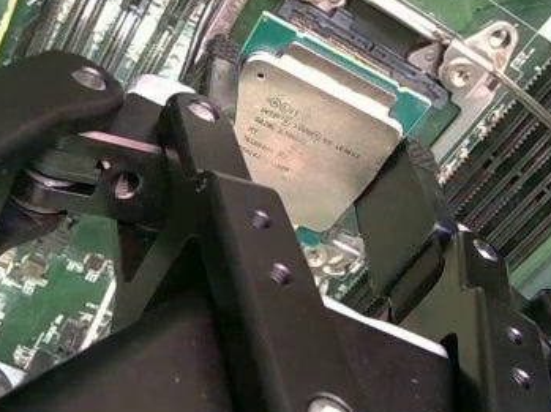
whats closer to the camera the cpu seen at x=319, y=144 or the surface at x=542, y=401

It looks like the surface at x=542, y=401 is nearer.

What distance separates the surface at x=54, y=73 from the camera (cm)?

I'd estimate 10.0 cm.

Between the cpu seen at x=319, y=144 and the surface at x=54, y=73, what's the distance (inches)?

I'd say 2.7 in.

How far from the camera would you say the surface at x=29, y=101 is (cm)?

I'd estimate 9.1 cm.

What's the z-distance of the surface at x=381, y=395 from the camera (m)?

Looks like 0.082 m.

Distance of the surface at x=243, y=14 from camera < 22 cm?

yes

